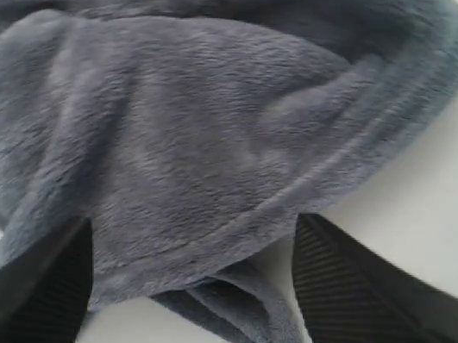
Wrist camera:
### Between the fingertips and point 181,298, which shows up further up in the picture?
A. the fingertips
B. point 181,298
A

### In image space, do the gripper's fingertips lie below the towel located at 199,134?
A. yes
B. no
A

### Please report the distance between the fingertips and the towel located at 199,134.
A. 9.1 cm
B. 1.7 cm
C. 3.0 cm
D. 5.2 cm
A

